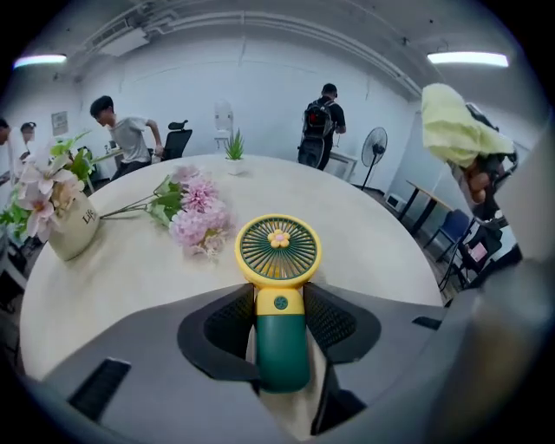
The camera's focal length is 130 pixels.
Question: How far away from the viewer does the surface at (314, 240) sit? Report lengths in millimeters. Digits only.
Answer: 105

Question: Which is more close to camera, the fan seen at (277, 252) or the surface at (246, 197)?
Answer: fan seen at (277, 252)

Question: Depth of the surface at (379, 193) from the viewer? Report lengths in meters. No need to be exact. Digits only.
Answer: 3.09

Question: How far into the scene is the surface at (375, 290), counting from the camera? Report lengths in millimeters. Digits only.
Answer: 140

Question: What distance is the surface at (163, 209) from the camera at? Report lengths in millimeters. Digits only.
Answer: 153

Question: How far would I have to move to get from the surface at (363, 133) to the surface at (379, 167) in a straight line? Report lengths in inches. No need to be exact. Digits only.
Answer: 38

